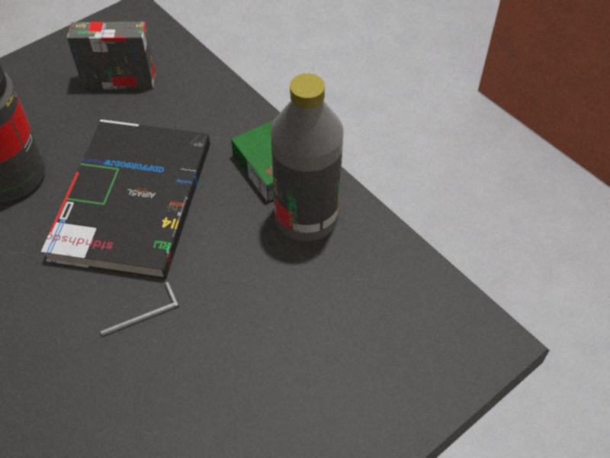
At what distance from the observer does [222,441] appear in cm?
66.0

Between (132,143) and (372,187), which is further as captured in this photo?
(372,187)

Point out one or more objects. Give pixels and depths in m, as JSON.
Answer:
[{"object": "book", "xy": [129, 200], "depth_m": 0.791}, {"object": "box", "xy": [112, 55], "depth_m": 0.870}]

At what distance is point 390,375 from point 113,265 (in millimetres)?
288

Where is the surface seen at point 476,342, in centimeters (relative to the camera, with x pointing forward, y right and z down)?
(71.6, 16.0, 10.5)

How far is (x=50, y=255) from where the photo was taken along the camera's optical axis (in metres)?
0.760

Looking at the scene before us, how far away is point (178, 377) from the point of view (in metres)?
0.695

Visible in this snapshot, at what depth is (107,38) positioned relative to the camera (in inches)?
33.48

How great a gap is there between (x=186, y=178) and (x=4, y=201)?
0.624ft

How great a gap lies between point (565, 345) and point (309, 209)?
93.6cm

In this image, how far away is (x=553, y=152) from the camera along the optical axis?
1788mm

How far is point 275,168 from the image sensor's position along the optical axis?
2.357ft

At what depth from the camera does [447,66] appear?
77.07 inches

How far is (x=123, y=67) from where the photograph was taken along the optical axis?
0.885 m

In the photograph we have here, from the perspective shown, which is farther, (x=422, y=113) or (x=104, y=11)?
(x=422, y=113)

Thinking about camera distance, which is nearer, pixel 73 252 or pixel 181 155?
pixel 73 252

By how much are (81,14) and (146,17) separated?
3.930 feet

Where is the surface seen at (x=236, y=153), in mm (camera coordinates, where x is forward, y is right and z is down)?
(835, -74, -81)
